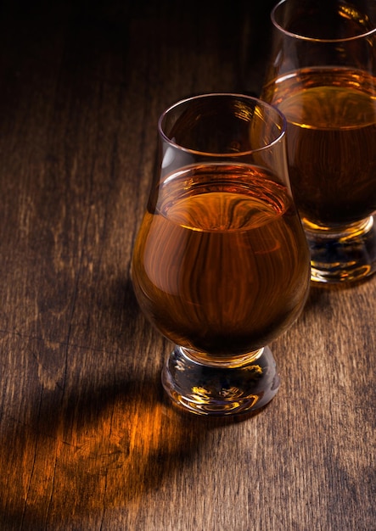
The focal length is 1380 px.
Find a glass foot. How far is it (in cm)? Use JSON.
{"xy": [221, 382], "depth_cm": 53.8}
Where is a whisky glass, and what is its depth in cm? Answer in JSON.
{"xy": [221, 251], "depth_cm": 48.7}
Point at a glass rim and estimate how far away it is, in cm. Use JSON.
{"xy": [227, 96], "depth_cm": 51.9}
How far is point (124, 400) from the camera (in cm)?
54.2
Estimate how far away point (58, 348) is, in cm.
56.9
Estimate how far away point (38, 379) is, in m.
0.552
